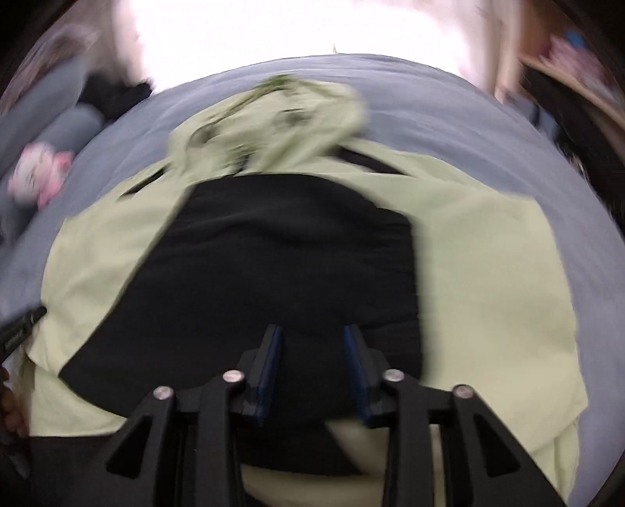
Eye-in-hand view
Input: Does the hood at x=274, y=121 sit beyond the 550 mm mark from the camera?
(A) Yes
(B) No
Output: B
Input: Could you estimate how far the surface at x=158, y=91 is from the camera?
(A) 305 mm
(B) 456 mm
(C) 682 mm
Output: C
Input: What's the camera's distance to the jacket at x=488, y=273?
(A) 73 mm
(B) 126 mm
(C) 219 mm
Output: B
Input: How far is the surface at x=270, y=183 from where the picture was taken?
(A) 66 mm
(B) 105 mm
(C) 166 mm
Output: C
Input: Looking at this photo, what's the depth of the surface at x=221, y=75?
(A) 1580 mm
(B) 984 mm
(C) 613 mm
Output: C
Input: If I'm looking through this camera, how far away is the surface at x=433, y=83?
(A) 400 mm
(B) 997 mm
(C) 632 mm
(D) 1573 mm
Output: A
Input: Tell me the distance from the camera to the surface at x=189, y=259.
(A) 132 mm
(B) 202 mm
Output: A
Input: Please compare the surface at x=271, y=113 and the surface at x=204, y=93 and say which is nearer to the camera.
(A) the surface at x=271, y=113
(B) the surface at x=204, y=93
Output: A
